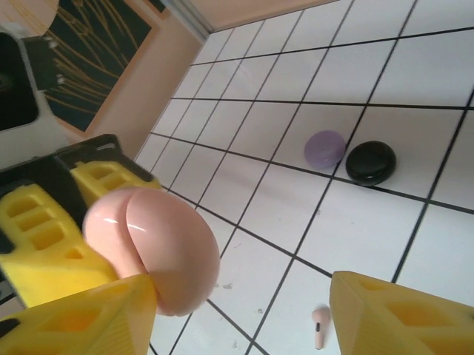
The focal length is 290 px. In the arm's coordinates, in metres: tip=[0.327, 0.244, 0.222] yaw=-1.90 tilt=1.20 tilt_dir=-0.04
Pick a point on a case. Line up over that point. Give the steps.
Case: at (159, 248)
Going straight down, the gripper lands at: (404, 351)
Error right in the image ≈ -0.011 m
Error up in the image ≈ 0.008 m
Image right, in the arm's axes = (cos(yaw), sin(yaw)) = (cos(-1.90), sin(-1.90)) = (-0.323, -0.946)
Image up, in the arm's axes = (-sin(yaw), cos(yaw)) = (0.946, -0.323)
Move = error right × image right + error up × image up = -0.011 × (-0.323, -0.946) + 0.008 × (0.946, -0.323) = (0.011, 0.008) m
Goal = tip + move = (0.327, 0.244) + (0.011, 0.008) = (0.338, 0.252) m
Distance to move = √(0.011² + 0.008²) = 0.014 m
Lined up before the move (within 0.02 m)? 0.014 < 0.02, so yes
